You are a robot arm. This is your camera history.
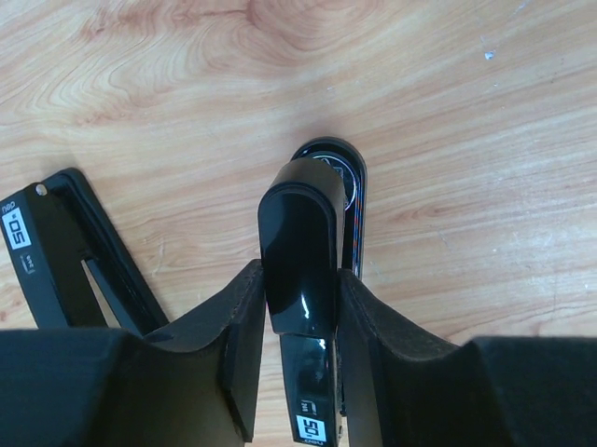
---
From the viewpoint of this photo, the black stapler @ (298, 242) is 12.2 centimeters away.
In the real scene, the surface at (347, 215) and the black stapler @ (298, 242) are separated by 4.6 centimeters, point to point.
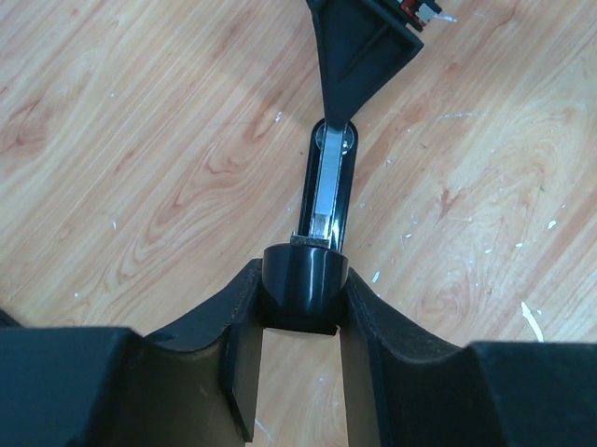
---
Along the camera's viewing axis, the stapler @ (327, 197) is 25.9 centimeters out.
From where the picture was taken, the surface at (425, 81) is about 28.7 centimeters away.
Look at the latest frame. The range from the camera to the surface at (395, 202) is 27.1 centimeters.
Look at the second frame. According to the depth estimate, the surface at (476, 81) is 28.0 centimeters from the camera.
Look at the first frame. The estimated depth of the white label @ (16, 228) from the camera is 17.9 centimeters.
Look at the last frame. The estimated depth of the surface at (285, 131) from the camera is 29.9 centimeters.
